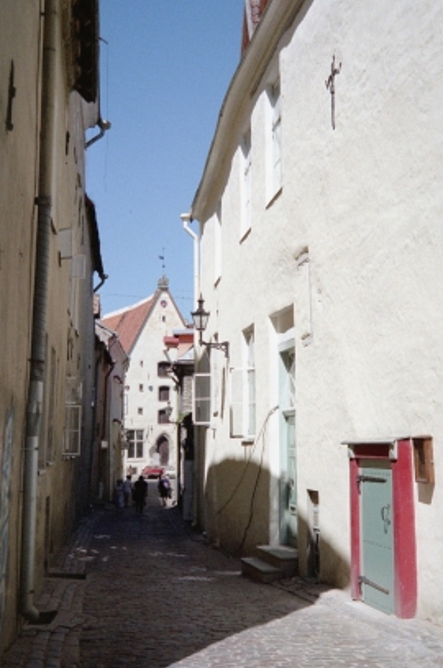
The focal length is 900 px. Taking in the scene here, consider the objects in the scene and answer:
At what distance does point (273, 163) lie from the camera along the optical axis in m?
13.3

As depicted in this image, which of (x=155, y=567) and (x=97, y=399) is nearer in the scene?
(x=155, y=567)

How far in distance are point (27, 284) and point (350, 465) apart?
3604 mm

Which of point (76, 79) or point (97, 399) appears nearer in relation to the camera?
point (76, 79)

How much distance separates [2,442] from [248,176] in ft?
32.0

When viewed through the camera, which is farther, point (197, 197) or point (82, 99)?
point (197, 197)

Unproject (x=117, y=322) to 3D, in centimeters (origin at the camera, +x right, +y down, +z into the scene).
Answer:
(-704, -76, 6137)

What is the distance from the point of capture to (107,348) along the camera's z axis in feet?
118

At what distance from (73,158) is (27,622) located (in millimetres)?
8790

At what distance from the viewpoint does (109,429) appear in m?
40.4

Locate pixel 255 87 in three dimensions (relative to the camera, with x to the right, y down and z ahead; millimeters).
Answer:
(528, -3822, 14067)

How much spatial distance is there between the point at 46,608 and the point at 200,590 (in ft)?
8.13

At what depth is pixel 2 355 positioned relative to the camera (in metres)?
6.08

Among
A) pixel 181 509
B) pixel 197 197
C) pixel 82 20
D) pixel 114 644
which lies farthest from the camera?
pixel 181 509

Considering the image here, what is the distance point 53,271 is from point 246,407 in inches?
198

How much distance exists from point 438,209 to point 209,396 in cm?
1101

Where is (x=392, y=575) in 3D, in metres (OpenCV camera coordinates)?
(1.51, 2.13, 7.78)

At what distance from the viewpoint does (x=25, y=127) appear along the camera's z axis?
731 cm

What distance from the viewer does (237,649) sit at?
696 cm

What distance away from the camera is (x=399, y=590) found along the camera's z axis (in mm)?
7664

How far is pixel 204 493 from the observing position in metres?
19.7

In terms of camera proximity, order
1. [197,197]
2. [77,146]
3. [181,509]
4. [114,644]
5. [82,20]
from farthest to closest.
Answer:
[181,509] > [197,197] > [77,146] > [82,20] > [114,644]

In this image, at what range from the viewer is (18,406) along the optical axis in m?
7.35
